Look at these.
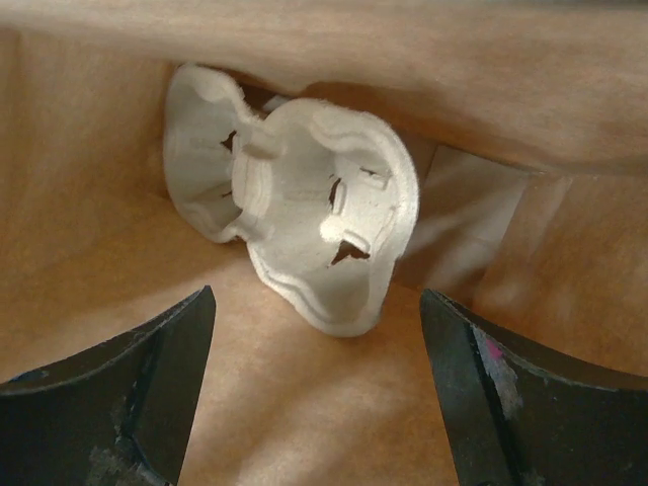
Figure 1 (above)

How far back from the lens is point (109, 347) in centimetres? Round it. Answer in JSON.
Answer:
{"result_cm": 9}
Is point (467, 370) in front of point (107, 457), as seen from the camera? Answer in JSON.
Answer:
{"result": false}
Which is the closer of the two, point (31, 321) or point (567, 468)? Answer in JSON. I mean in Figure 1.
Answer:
{"result": "point (567, 468)"}
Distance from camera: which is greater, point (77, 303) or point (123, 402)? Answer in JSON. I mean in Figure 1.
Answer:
{"result": "point (77, 303)"}
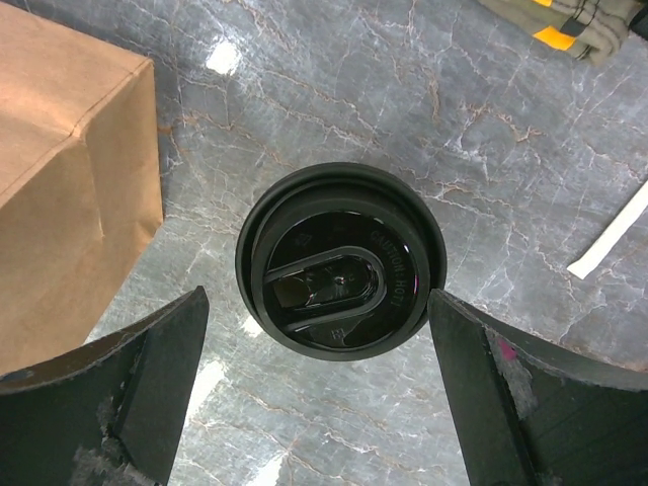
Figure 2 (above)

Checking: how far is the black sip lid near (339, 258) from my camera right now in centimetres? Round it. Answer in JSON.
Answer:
{"result_cm": 15}
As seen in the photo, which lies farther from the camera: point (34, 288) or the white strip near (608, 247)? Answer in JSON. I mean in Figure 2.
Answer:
{"result": "white strip near (608, 247)"}
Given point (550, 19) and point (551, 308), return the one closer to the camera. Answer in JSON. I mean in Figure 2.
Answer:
{"result": "point (550, 19)"}
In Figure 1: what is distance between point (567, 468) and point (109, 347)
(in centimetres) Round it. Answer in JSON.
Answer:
{"result_cm": 9}
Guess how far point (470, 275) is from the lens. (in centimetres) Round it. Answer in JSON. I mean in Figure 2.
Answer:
{"result_cm": 26}
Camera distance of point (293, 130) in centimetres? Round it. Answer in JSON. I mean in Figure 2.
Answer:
{"result_cm": 24}
